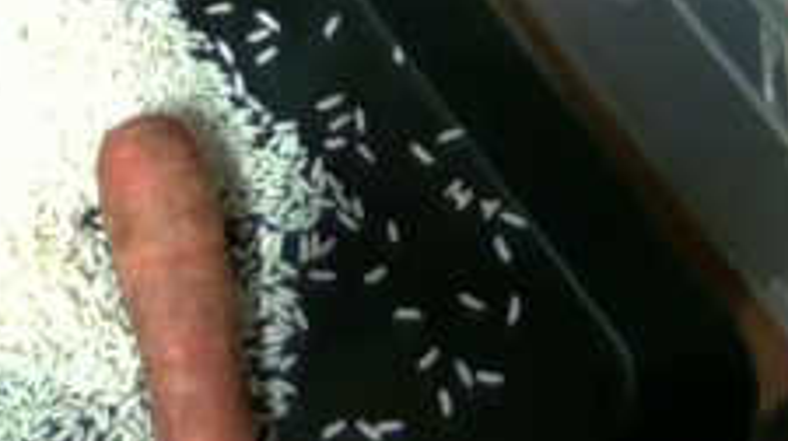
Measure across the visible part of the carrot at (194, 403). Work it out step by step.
Actual span ≈ 2.1 cm
Edge pixels: (156, 412), (248, 391)
Span in pixels = √((248 − 156)² + (412 − 391)²) = 94 px
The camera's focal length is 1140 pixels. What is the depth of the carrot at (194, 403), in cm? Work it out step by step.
Distance = focal length × actual span / span in pixels = 1140 × 2.1 / 94 = 25.5 cm
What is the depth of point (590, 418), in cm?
28.2
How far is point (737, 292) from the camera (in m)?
0.298
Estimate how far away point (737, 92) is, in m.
0.244
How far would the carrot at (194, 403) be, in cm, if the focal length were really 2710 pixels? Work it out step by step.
Distance = focal length × actual span / span in pixels = 2710 × 2.1 / 94 = 60.5 cm
